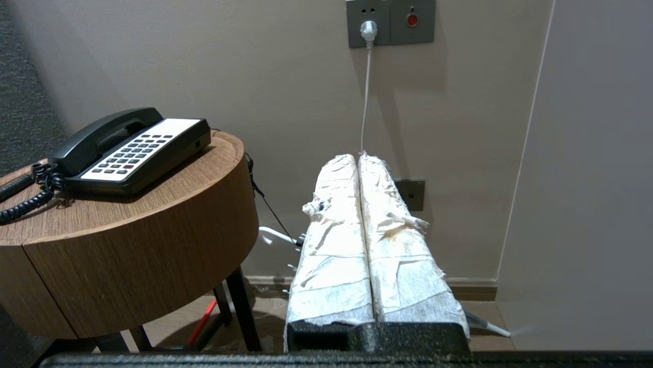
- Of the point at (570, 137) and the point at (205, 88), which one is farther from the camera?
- the point at (205, 88)
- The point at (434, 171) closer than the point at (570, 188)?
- no
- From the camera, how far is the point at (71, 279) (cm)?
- 39.0 centimeters
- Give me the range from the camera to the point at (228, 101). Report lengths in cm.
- 76.9 centimeters
